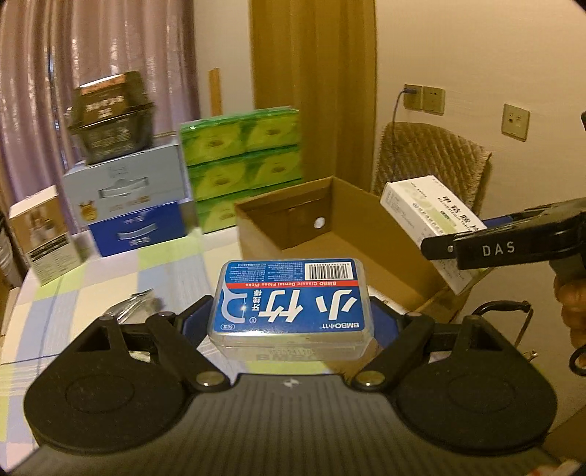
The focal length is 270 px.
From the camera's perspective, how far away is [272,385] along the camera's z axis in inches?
2.29

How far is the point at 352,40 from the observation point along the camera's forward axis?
77.4 cm

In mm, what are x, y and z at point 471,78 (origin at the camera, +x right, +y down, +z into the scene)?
(537, -461, 578)

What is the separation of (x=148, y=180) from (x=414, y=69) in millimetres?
885

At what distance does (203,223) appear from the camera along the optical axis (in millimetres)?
601

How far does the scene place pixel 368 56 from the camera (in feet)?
2.744

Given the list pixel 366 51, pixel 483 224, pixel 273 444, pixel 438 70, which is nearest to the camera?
pixel 273 444

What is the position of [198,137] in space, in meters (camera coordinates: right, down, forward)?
(-0.188, -0.196, 0.510)

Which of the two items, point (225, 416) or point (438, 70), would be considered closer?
point (225, 416)

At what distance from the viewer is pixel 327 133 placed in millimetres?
907

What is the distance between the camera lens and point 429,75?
27.83 inches

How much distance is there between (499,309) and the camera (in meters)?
0.404

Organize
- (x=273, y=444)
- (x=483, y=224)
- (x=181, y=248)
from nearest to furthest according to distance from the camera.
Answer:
(x=273, y=444), (x=483, y=224), (x=181, y=248)

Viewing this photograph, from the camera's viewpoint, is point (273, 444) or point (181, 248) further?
point (181, 248)

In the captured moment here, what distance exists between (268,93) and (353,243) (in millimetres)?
516

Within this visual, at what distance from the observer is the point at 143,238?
563 millimetres

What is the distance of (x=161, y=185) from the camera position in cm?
53.2

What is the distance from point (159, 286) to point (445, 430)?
20.17 inches

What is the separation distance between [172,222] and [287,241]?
0.268 m

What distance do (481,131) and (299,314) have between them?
824mm

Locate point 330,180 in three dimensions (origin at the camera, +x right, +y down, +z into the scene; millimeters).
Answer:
(79, -106, 531)

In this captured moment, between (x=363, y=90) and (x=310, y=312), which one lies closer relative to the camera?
(x=310, y=312)

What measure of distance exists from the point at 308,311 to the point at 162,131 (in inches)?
59.78
